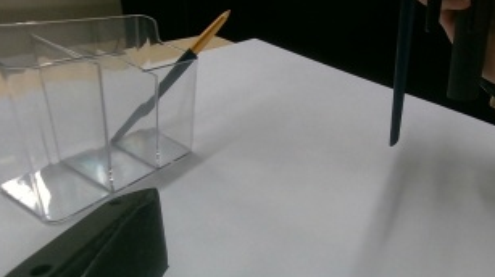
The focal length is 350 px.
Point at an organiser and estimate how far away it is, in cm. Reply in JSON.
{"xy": [62, 76], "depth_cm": 18.0}
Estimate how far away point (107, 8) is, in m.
1.517
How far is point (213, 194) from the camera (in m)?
0.272
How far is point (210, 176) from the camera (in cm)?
28.8
